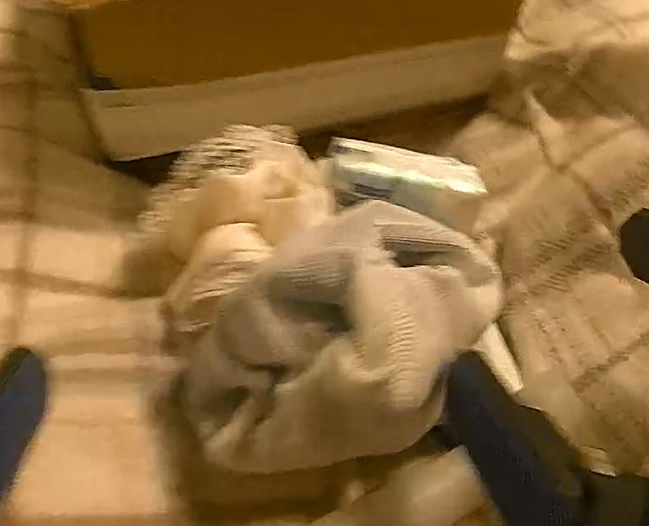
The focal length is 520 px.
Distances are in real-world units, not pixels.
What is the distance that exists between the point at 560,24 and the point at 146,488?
1.144 feet

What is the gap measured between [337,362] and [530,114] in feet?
0.678

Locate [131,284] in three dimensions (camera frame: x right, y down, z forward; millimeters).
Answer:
(-72, 9, 186)

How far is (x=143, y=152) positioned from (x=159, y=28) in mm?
67

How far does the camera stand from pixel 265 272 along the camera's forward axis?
0.118 metres

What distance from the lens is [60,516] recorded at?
103mm

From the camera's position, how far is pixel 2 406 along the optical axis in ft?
0.253

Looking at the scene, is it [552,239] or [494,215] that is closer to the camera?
[552,239]

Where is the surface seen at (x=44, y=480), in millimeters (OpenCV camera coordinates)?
(-66, 56, 107)

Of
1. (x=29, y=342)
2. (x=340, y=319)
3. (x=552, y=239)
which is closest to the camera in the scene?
(x=340, y=319)

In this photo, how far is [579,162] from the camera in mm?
216

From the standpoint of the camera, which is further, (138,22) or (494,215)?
(494,215)

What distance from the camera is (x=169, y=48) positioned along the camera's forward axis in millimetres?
182

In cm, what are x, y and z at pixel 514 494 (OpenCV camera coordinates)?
(3.3, 3.9, 7.8)

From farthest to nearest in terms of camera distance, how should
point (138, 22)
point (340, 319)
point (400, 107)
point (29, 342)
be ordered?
point (400, 107), point (138, 22), point (29, 342), point (340, 319)

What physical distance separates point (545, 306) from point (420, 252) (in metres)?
0.083

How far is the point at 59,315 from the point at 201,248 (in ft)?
0.182

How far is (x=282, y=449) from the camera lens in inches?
4.48

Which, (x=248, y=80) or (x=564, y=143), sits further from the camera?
(x=564, y=143)

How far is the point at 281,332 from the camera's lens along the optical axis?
114mm

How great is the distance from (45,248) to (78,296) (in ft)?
0.085

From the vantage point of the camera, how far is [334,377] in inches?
4.19

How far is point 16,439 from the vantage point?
0.081 meters
